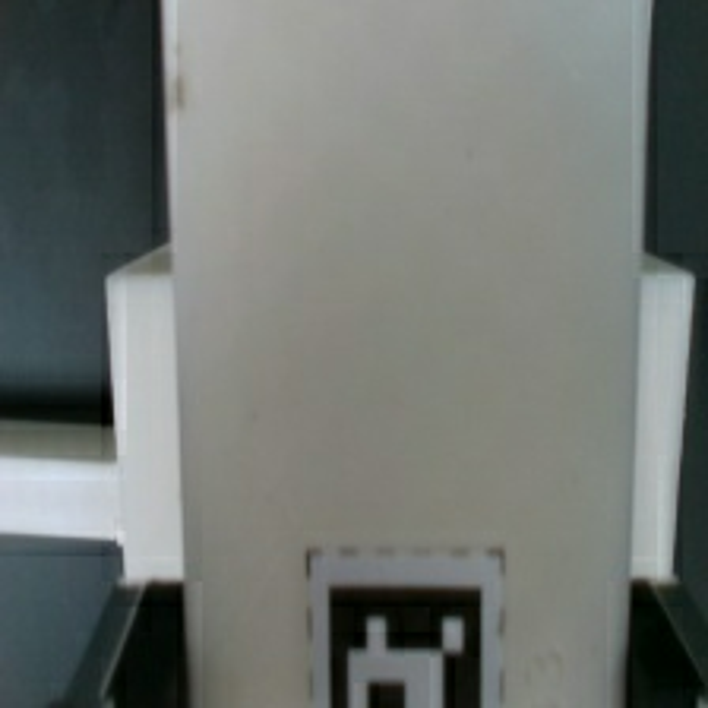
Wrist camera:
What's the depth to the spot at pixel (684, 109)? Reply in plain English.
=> Along the camera's viewing axis, the spot at pixel (684, 109) is 22.2 cm out.
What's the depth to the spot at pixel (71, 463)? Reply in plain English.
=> Along the camera's viewing axis, the spot at pixel (71, 463) is 22.1 cm out.
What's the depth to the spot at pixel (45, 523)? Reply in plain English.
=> Along the camera's viewing axis, the spot at pixel (45, 523) is 22.4 cm out.
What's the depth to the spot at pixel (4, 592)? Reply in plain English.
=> Along the camera's viewing axis, the spot at pixel (4, 592) is 26.0 cm out.
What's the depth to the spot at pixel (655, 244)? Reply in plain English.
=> Along the camera's viewing axis, the spot at pixel (655, 244) is 22.9 cm out.
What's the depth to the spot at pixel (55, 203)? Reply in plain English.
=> Along the camera's viewing axis, the spot at pixel (55, 203) is 23.7 cm out.
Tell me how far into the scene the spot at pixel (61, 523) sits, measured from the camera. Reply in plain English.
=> The camera is separated from the spot at pixel (61, 523) by 22.4 cm.
